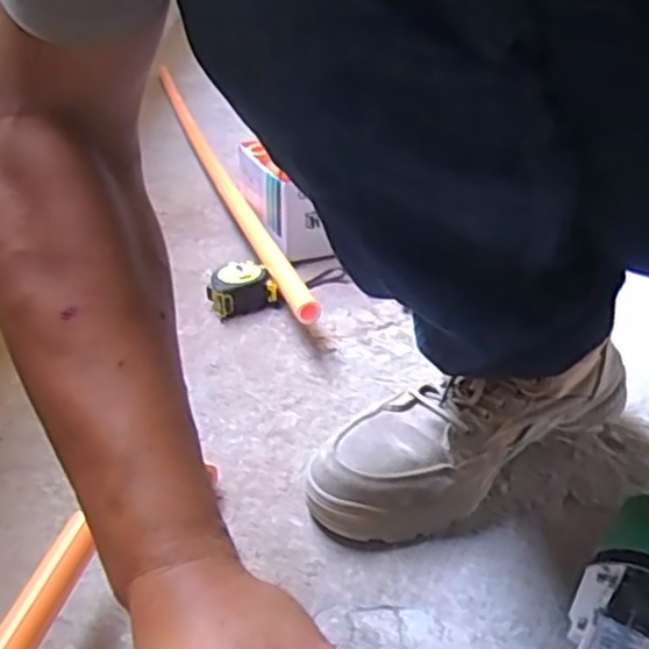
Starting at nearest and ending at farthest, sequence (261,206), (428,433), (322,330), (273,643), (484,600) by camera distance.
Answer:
(273,643) → (484,600) → (428,433) → (322,330) → (261,206)

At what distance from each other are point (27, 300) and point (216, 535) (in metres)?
0.135

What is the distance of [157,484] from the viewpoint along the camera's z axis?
293 millimetres

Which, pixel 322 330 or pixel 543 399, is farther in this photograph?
pixel 322 330

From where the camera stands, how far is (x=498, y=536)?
0.534m

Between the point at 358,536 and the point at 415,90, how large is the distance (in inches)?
13.20

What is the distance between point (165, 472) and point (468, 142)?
0.585 ft

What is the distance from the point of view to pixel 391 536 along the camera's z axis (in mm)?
522

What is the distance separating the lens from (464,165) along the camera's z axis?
0.309m

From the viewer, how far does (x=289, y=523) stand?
53.7 centimetres

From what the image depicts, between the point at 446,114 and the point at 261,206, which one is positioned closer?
the point at 446,114

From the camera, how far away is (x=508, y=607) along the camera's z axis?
0.478m

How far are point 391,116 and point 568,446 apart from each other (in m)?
0.412

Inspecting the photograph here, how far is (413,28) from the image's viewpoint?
0.854 ft

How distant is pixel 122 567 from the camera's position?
29.5cm

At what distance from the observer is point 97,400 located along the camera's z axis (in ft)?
0.993

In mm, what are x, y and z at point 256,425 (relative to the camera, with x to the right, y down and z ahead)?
(-62, 91, 644)

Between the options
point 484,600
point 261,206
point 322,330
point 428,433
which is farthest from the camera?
point 261,206

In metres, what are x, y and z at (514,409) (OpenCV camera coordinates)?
(0.132, 0.062, 0.539)

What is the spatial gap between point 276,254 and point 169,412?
538 millimetres

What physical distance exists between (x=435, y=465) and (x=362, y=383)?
0.190 m

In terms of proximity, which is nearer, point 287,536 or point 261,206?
point 287,536

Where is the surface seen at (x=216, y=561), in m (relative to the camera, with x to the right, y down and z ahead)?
(-0.044, 0.097, 0.288)
